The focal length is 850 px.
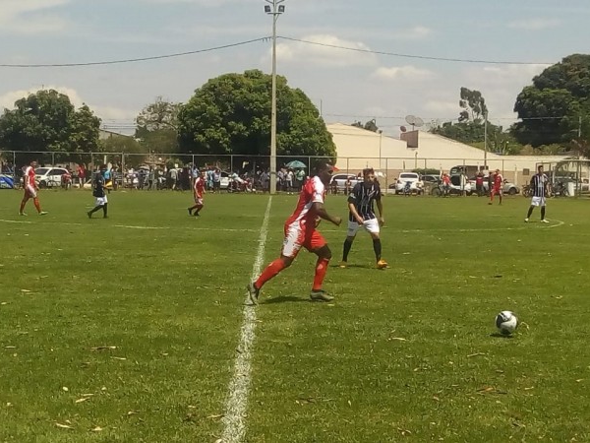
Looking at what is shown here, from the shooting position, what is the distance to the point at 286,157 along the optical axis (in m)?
59.5

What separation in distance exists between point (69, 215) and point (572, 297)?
20534 millimetres

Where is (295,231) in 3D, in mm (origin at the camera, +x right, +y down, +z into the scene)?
(5, 133, 10945)

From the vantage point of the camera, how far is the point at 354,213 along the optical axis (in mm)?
14295

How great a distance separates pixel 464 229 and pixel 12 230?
1272cm

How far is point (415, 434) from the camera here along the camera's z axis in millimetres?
5826

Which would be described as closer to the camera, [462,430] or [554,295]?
[462,430]

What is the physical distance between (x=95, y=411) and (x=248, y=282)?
6.86m

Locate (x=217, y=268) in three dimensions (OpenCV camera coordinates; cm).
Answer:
(-133, 81, 1460)

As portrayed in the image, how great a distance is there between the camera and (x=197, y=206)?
2871 centimetres

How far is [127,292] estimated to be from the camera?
11697 mm

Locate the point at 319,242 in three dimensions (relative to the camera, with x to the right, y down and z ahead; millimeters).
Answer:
(316, 278, 11167)

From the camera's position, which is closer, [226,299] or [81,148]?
[226,299]

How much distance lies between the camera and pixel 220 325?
9437 millimetres

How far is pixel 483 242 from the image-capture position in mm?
20630

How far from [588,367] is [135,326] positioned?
15.4ft

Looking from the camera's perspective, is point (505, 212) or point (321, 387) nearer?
point (321, 387)

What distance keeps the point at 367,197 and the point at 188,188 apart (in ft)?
146

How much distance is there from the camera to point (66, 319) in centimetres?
964

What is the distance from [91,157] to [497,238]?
152 ft

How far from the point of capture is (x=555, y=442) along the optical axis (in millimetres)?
5738

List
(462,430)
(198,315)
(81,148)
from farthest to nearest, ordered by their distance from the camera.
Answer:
(81,148)
(198,315)
(462,430)

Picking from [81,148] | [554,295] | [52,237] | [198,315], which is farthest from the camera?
[81,148]
